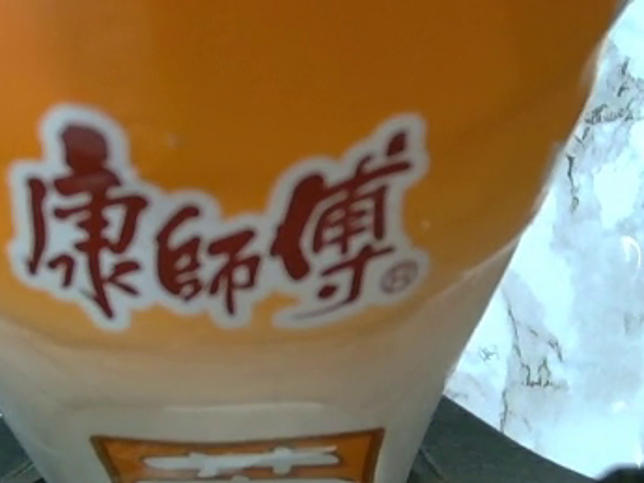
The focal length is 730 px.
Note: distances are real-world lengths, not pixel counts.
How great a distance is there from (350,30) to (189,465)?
0.04 m

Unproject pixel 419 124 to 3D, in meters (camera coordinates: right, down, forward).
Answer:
(0.006, -0.007, 0.044)

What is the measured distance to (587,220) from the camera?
253 millimetres

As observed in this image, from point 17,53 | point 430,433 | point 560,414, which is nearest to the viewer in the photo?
point 17,53

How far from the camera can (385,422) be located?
65 mm

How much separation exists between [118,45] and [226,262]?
15 millimetres

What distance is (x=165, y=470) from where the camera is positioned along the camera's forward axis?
6.4 centimetres

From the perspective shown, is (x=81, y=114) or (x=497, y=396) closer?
(x=81, y=114)

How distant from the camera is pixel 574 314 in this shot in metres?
0.25

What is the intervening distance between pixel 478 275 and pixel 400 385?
0.038ft

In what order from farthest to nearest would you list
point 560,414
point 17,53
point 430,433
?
point 560,414, point 430,433, point 17,53

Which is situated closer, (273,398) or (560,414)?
(273,398)

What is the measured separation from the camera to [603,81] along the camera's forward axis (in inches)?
10.28

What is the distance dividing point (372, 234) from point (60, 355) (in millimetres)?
25

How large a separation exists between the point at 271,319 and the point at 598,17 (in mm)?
29

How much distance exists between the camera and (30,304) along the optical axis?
0.05 m

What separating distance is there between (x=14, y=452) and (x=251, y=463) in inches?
1.26

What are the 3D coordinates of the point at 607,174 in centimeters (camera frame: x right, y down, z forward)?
(9.7, -2.3, 25.4)

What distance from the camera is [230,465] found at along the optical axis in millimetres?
64

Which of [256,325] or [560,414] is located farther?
[560,414]

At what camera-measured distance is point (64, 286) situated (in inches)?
1.89

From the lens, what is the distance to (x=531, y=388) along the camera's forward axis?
0.807 ft

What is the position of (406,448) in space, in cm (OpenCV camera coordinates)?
(0.8, 2.0, 7.1)
